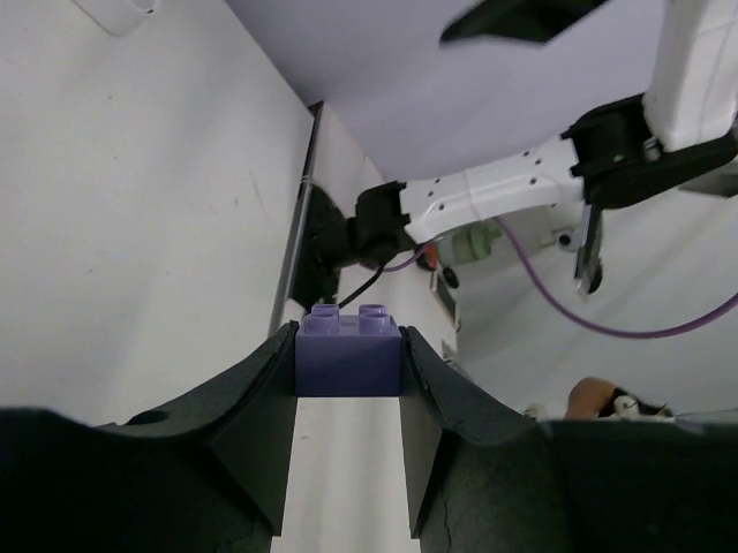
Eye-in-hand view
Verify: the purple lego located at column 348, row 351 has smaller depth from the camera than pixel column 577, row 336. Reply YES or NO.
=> YES
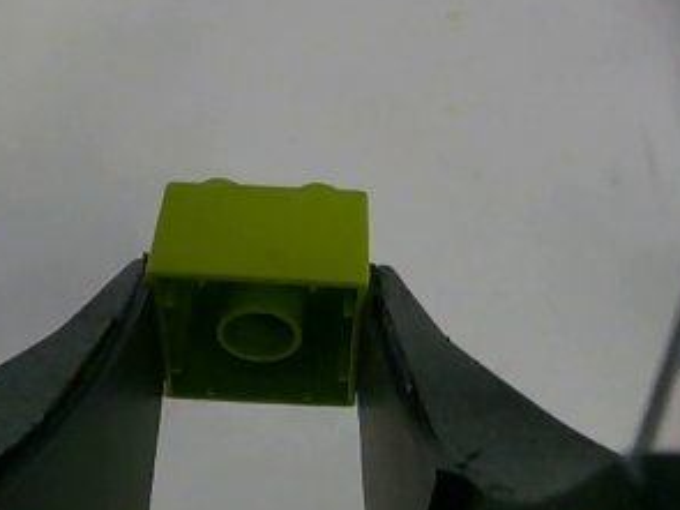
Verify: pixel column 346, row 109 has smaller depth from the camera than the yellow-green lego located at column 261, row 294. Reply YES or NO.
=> NO
